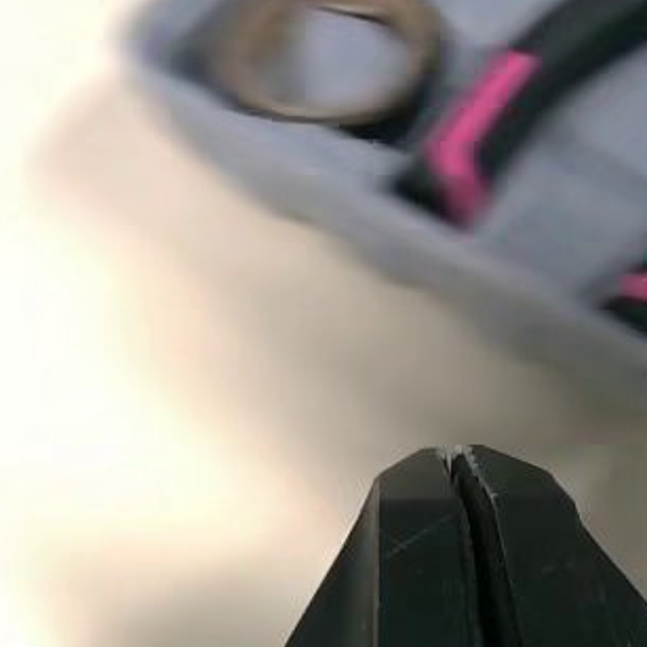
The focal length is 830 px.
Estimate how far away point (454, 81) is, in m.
0.149
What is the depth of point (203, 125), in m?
0.141
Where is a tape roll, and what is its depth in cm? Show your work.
Position in the image: (258, 26)
Opposite edges: (221, 23), (437, 68)
Span in pixels = √((437 − 221)² + (68 − 23)²) = 221 px
Real span ≈ 4.3 cm
Distance = focal length × real span / span in pixels = 830 × 4.3 / 221 = 16.1 cm
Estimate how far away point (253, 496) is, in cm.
12.5
